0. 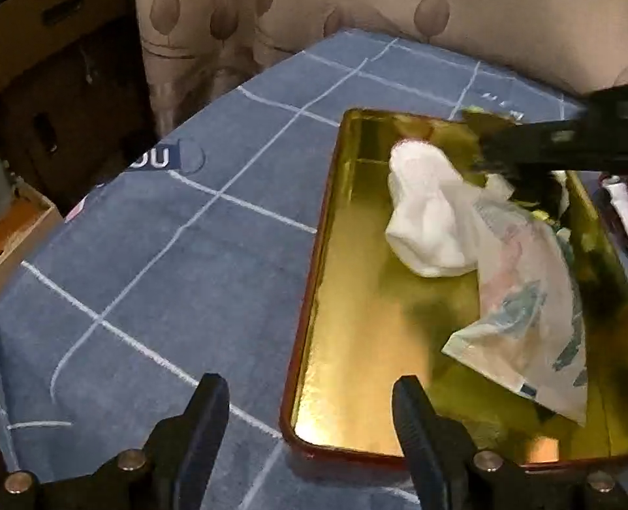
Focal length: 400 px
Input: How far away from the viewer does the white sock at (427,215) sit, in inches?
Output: 8.3
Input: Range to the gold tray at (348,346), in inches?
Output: 7.7
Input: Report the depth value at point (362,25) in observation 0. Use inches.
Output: 21.3
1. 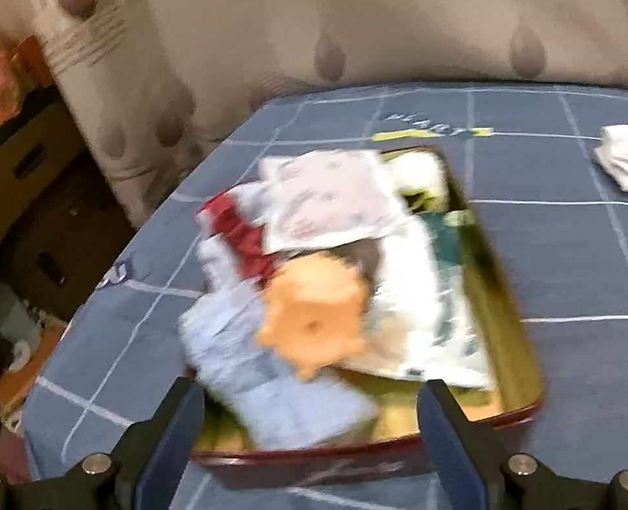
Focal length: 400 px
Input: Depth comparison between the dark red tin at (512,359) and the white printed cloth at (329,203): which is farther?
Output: white printed cloth
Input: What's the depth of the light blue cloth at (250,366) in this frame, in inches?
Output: 7.9
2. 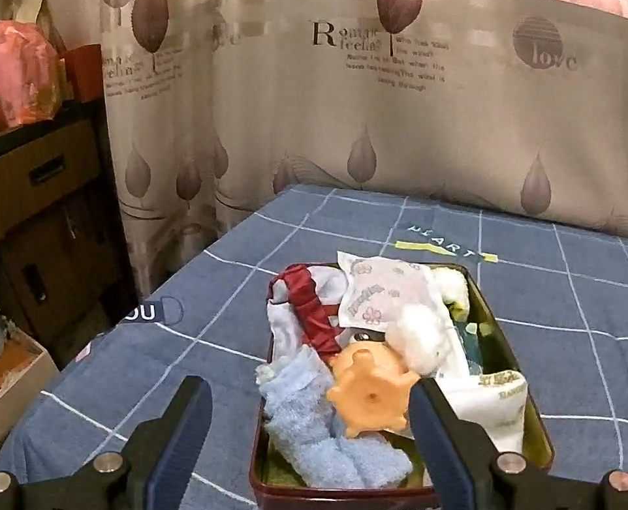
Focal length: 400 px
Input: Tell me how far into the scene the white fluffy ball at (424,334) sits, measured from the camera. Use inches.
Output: 9.3
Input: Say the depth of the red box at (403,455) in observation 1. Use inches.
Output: 6.0
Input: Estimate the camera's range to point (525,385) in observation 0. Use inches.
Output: 6.5
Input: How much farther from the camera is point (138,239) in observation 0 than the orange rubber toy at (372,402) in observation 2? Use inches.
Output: 1.3
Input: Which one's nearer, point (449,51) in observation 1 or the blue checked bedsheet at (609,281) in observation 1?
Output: blue checked bedsheet at (609,281) in observation 1
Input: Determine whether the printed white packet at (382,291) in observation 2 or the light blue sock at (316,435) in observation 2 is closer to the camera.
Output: light blue sock
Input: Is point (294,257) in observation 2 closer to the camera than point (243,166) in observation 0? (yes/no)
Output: no
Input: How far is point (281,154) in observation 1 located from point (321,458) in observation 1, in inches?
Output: 15.2
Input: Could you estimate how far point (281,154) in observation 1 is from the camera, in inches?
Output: 18.8
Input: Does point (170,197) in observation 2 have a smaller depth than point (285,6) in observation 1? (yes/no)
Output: no
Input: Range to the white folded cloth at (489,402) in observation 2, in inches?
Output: 7.7
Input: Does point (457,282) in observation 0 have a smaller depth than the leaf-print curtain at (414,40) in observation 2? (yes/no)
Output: yes
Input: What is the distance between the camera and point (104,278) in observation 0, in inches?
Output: 9.0
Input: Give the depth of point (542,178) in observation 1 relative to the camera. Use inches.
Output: 12.6
